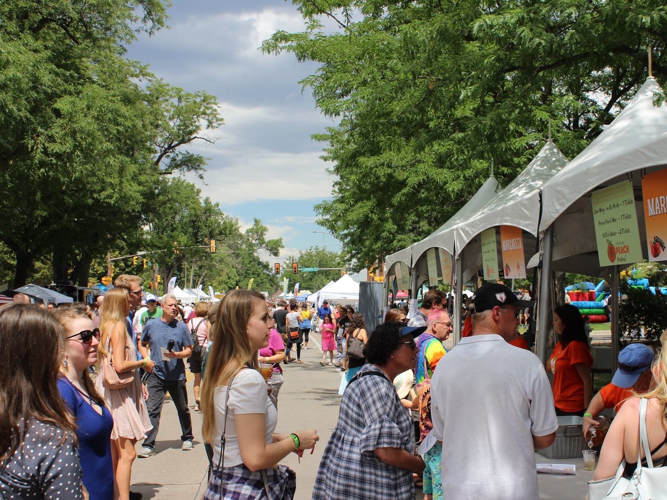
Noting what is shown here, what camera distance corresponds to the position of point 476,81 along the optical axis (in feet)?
29.3

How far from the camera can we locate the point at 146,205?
35841mm

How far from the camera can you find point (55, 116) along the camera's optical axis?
1908 cm

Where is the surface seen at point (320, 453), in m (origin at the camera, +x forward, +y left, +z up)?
(8.35, 0.16, -2.52)

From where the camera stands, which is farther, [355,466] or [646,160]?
[646,160]

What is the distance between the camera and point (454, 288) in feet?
30.6

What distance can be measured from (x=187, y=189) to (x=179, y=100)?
5.12 metres

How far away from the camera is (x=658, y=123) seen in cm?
585

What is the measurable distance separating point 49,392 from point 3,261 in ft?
190

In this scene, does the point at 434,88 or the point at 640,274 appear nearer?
the point at 434,88

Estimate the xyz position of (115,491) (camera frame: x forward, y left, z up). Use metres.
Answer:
(3.22, 1.03, -1.14)

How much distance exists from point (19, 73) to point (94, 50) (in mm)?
8252

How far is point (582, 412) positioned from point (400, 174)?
427 inches

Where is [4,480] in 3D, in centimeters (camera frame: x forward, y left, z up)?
(208, 100, -70)

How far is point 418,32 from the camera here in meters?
9.61

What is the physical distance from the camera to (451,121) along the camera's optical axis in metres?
11.9

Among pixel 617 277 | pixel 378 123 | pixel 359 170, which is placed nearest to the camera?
pixel 617 277

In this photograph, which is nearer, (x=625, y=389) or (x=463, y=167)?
(x=625, y=389)

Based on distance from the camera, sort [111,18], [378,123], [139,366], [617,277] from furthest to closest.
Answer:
[111,18] > [378,123] > [617,277] > [139,366]

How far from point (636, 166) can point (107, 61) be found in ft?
79.6

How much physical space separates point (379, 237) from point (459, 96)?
40.1 feet

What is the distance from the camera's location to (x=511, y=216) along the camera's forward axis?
21.1 feet

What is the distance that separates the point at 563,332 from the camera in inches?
249
